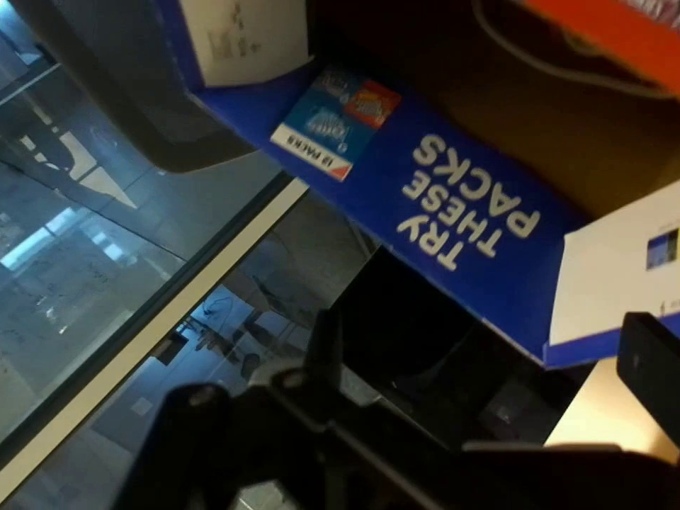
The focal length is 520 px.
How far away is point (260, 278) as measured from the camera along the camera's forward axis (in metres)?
3.427

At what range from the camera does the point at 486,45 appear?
0.958 feet

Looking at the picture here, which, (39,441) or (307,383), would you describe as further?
(39,441)

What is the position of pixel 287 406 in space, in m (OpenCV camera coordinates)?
(-0.011, 0.031, 0.108)

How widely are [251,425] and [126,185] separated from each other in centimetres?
343.7

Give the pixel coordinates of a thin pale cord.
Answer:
(552, 70)

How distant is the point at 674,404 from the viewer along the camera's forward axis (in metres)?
0.124

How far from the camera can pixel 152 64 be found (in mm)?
553

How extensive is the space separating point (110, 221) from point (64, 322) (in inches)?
26.27

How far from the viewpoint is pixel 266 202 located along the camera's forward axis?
270.2 cm

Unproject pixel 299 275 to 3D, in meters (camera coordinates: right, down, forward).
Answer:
(-0.261, 0.132, 3.434)

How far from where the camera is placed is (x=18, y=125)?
3.776 m

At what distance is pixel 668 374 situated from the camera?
0.126 meters

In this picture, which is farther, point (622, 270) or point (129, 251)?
point (129, 251)

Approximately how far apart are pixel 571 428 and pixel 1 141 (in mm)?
4139

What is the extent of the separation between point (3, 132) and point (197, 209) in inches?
71.80

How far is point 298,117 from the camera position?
291 millimetres

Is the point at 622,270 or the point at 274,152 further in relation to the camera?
the point at 274,152
